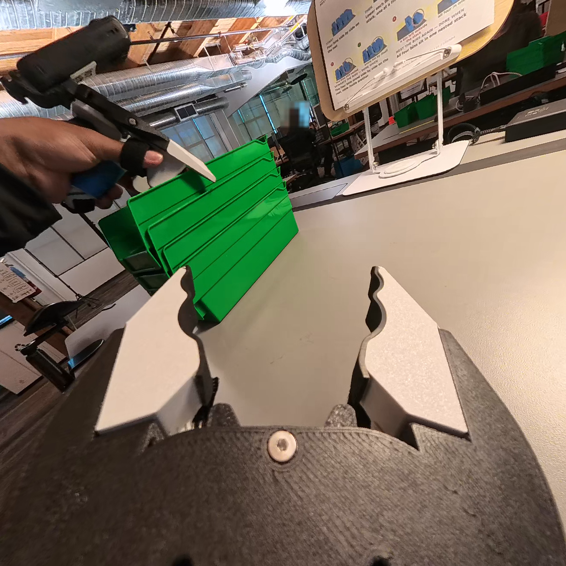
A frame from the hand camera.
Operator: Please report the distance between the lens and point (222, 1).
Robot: The camera is 283.9 centimeters from point (222, 1).
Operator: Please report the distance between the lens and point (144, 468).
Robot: The camera is 4.7 centimeters from point (144, 468).
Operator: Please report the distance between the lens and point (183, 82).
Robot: The camera is 491.5 centimeters from point (183, 82).
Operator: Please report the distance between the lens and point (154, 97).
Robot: The camera is 488.4 centimeters from point (154, 97).
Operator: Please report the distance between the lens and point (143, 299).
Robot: The camera is 60.6 centimeters from point (143, 299).
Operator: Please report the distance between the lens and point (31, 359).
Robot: The camera is 47.5 centimeters from point (31, 359).
